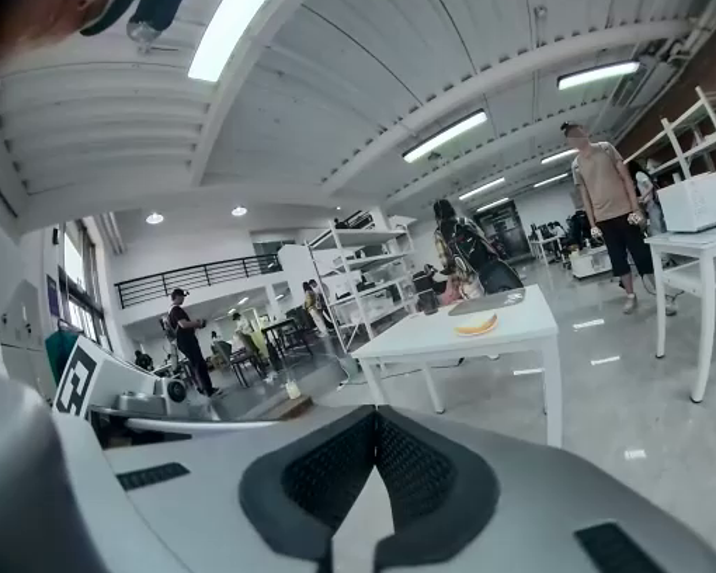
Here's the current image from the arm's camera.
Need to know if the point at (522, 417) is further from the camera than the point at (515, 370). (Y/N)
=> N
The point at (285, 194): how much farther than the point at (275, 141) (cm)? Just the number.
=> 94
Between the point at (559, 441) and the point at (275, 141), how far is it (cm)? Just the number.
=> 315
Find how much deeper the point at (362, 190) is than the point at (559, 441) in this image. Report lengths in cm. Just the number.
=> 350
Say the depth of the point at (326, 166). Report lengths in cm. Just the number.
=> 289
